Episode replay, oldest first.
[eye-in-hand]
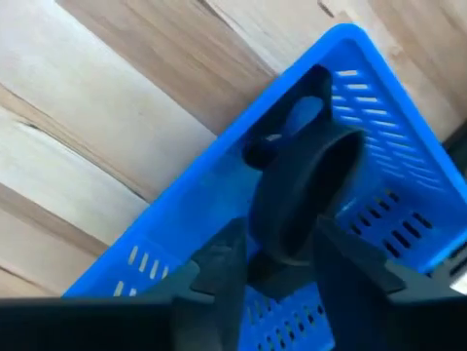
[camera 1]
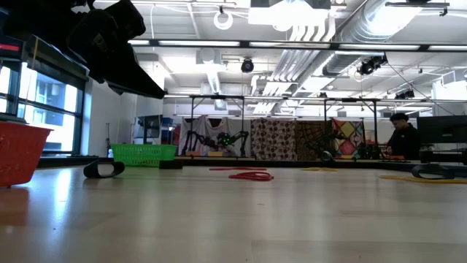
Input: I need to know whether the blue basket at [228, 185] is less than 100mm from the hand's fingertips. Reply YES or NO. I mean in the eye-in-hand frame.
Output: YES
